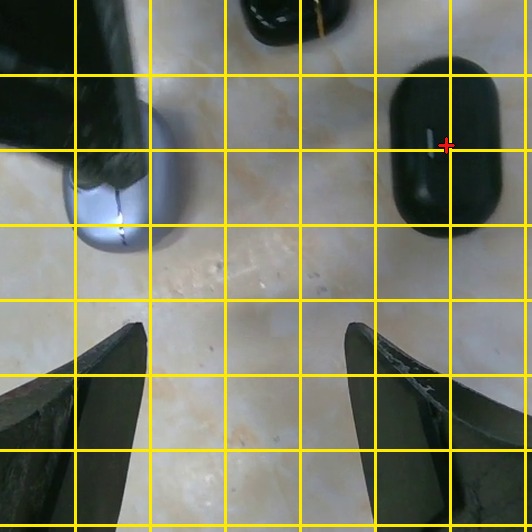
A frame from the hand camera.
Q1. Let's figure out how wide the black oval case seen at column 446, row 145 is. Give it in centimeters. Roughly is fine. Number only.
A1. 4

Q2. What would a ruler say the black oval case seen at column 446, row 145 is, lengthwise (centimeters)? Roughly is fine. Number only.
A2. 7

